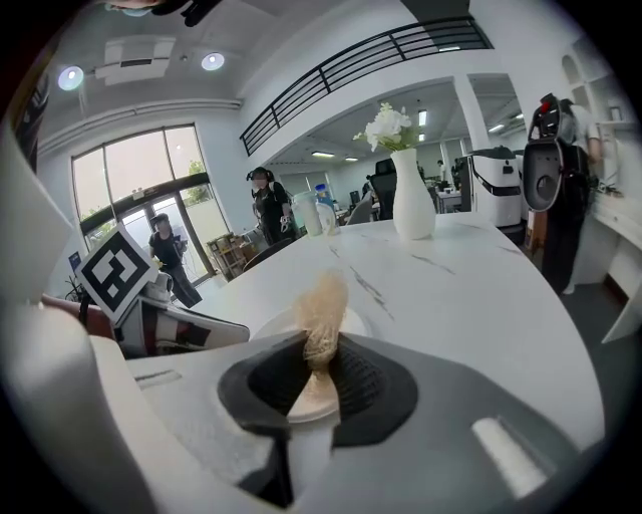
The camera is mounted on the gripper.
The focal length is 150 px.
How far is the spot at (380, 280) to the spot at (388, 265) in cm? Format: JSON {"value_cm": 4.9}
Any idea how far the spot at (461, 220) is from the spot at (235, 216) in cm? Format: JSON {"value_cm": 457.2}
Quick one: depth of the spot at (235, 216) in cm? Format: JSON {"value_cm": 379.7}
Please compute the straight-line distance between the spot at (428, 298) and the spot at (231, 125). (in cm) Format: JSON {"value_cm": 587.5}
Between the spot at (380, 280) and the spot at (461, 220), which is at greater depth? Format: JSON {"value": "spot at (461, 220)"}
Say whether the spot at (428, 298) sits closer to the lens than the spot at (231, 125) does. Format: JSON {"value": true}
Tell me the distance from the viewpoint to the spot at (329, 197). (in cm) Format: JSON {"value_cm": 54.3}
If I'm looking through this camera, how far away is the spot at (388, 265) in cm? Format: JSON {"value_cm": 26.7}
